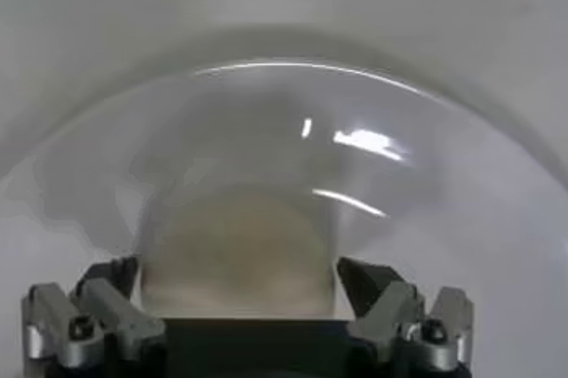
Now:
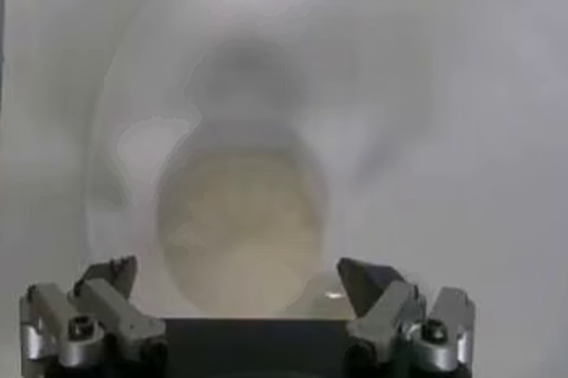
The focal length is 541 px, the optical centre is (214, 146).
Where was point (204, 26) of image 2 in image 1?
[52, 232]
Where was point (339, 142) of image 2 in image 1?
hidden
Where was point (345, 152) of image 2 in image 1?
out of view
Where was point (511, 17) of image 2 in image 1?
[433, 223]
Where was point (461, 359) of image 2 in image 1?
on the gripper
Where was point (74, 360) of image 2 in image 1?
on the gripper
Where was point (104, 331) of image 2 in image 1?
on the gripper
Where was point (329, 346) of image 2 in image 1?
on the gripper
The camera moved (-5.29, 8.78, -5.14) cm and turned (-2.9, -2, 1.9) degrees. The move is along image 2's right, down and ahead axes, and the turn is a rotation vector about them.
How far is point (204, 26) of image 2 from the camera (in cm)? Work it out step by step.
In image 1: (52, 232)
Lens distortion: small
With the camera's turn undone = (52, 232) rotated by (2.9, 2, -1.9) degrees = (76, 208)
Shift in y = 208 − 26 = 182 px
Pixels from centre = 208 − 146 = 62 px
Depth = (focal length × move down − pixels from centre × move ahead) / shift = (541 × 8.78 − 62 × (-5.14)) / 182 = (4749.98 − (-318.68)) / 182 = 5068.66 / 182 = 27.8 cm
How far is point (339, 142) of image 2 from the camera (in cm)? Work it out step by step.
In image 1: hidden, so can't triangulate
Depth ≈ 28.5 cm
